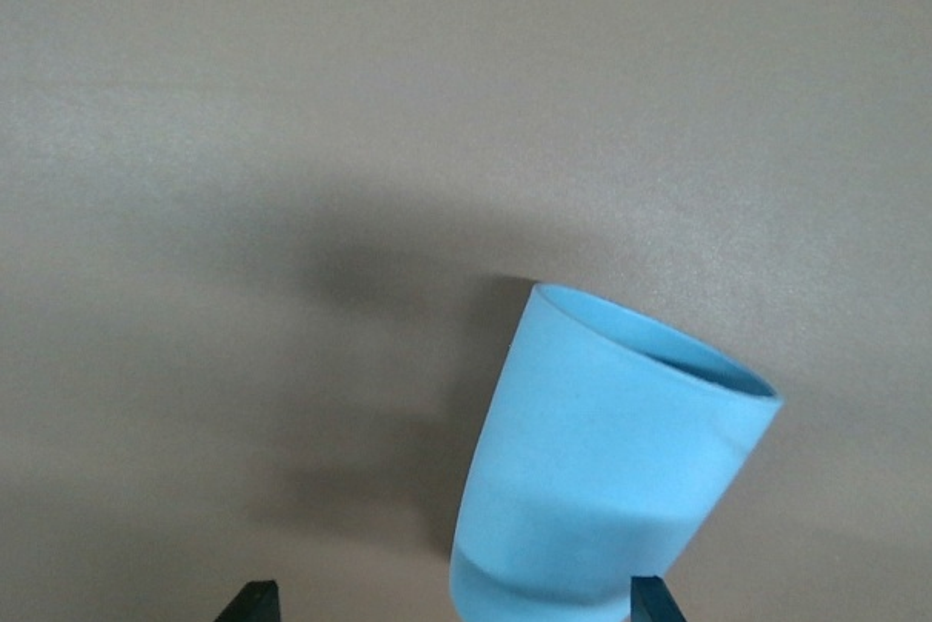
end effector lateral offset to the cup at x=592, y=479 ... Right 3.5 cm
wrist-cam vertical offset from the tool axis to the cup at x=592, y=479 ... Up 3.4 cm
